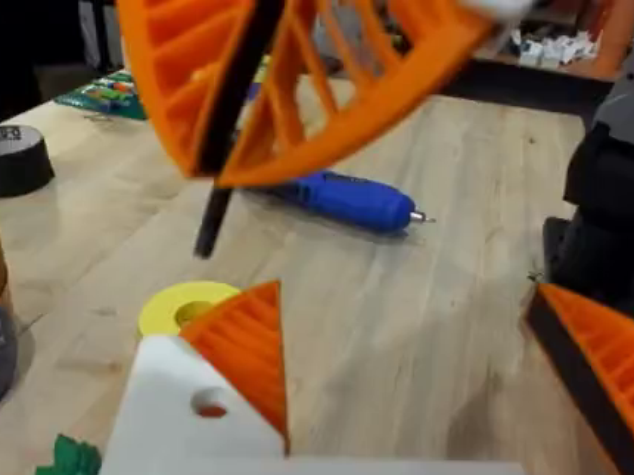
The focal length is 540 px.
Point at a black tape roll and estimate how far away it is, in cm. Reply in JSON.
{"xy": [5, 154], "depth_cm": 54.7}
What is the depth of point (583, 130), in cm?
81.4
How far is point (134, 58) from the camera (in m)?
0.14
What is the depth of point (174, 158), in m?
0.14
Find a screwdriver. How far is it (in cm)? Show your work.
Position in the image: (359, 201)
Edge pixels: (342, 220), (355, 178)
Size in the image = √((355 − 342)² + (220 − 178)²) = 44 px
Real size ≈ 4.4 cm
Depth = focal length × real size ÷ size in the image = 540 × 4.4 ÷ 44 = 54.0 cm
